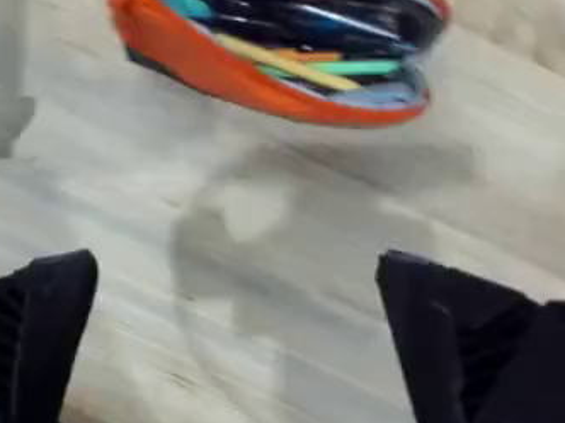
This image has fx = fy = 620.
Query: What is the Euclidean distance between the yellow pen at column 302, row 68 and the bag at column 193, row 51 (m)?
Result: 0.083 meters
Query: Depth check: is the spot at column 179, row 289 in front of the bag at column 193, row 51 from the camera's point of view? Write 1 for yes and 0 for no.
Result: 0
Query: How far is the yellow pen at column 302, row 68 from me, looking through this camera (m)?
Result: 0.434 meters
